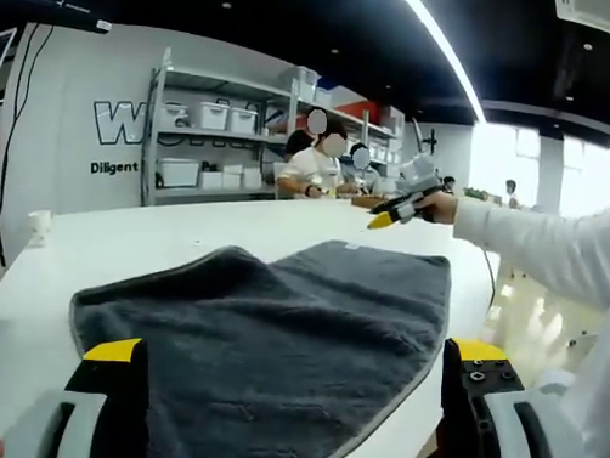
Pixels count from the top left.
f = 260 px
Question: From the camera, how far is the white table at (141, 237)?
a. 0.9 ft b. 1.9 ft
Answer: b. 1.9 ft

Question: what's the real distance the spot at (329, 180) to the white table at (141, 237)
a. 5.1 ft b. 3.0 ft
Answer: a. 5.1 ft

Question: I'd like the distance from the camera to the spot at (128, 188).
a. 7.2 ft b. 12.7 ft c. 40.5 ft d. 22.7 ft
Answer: a. 7.2 ft

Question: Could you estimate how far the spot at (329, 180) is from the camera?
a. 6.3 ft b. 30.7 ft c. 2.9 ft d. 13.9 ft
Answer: a. 6.3 ft

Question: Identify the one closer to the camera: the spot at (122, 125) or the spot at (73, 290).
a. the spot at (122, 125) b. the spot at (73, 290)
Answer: b. the spot at (73, 290)

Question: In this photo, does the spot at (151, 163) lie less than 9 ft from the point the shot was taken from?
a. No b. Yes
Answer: b. Yes

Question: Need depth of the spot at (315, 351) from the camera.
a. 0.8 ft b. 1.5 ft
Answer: a. 0.8 ft

